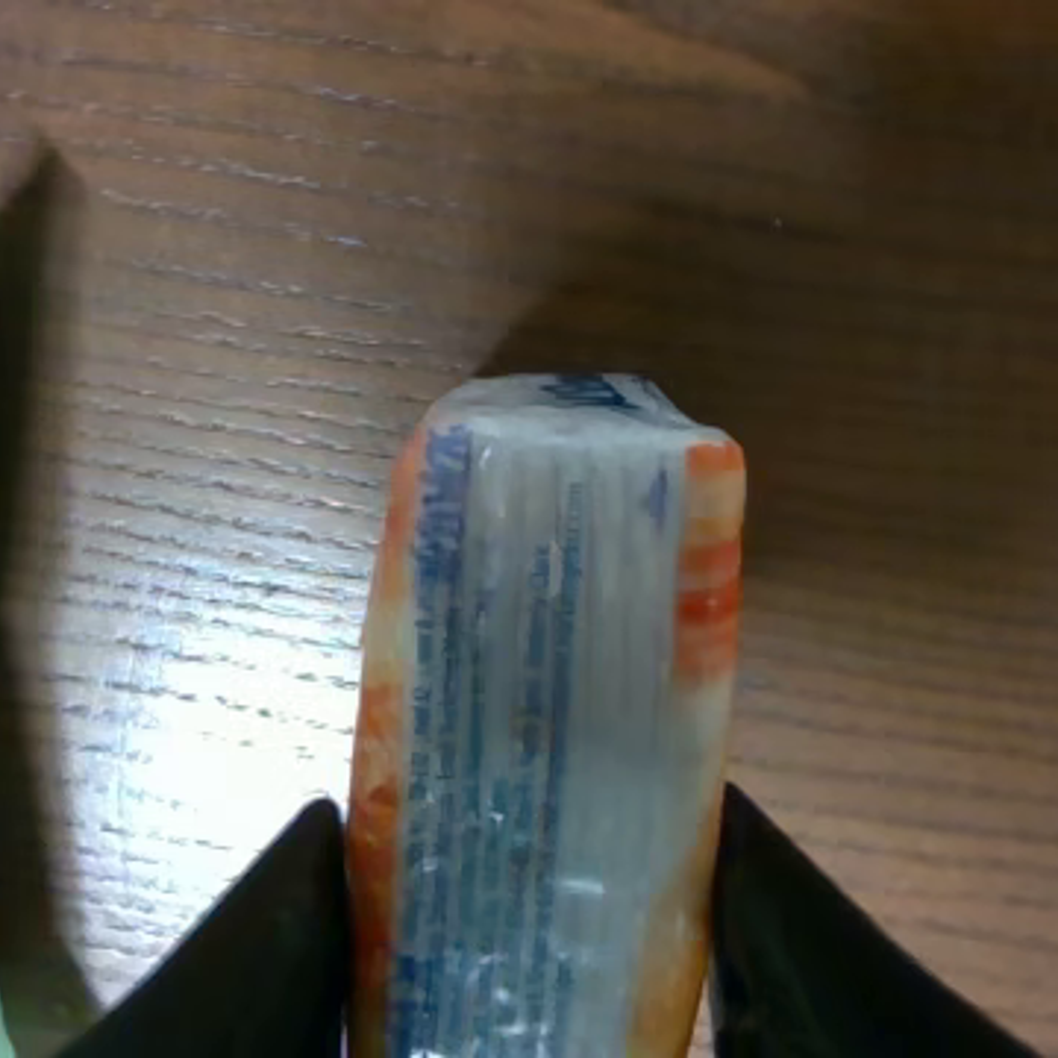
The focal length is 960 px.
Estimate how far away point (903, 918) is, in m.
0.132
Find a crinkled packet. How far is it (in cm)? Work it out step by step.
Position in the image: (551, 621)
Edge pixels: (361, 705), (724, 737)
Size in pixels = √((724 − 361)² + (737 − 705)²) = 364 px
Actual size ≈ 3.0 cm
Depth = focal length × actual size / size in pixels = 960 × 3.0 / 364 = 7.9 cm
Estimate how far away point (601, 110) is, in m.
0.112
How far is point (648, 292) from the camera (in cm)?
11.6
